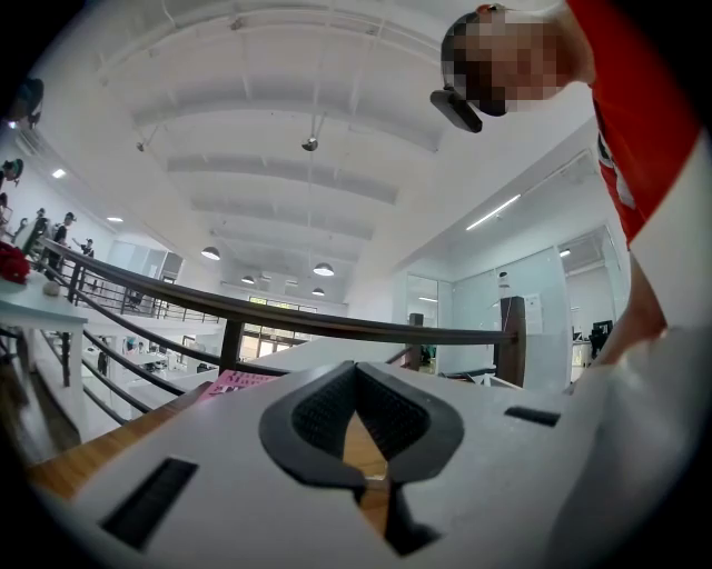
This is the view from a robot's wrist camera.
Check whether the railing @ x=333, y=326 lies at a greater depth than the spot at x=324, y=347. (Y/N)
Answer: N
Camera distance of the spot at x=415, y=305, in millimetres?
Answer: 3916 mm
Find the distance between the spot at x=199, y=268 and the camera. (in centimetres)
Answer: 463.5 cm
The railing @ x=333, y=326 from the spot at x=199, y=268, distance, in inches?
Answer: 265.5 in
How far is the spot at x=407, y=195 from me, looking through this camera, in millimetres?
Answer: 2912 mm
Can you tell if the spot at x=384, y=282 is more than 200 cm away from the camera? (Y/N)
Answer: Y
